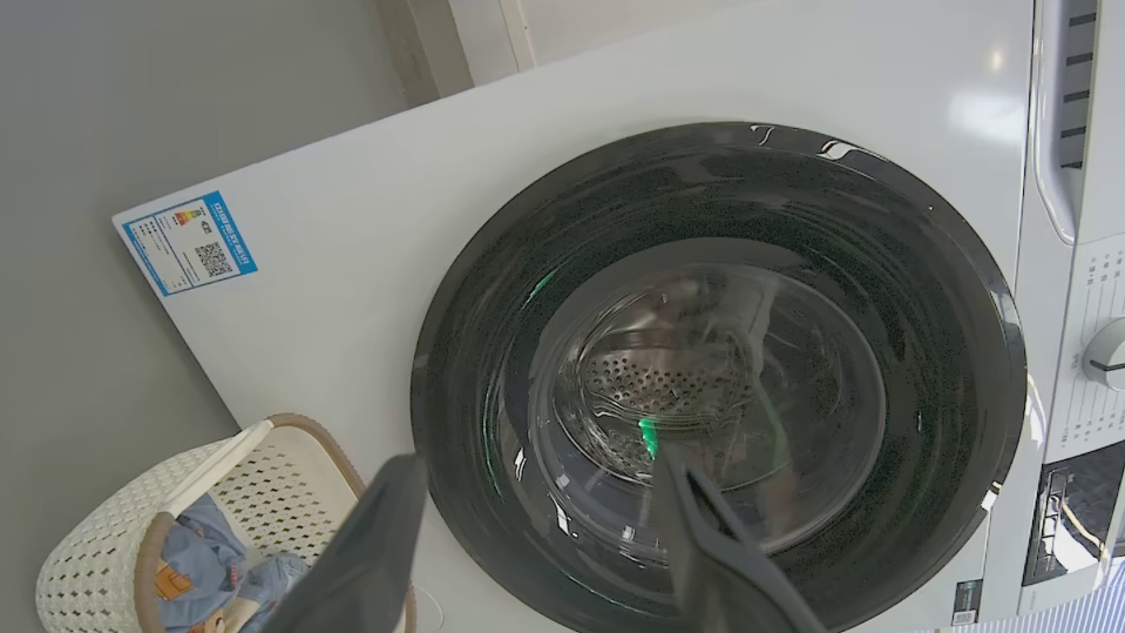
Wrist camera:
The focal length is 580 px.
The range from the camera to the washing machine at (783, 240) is 397 millimetres.
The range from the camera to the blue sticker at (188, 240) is 455 millimetres.
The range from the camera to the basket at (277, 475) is 519 millimetres.
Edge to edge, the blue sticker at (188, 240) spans 65 millimetres.
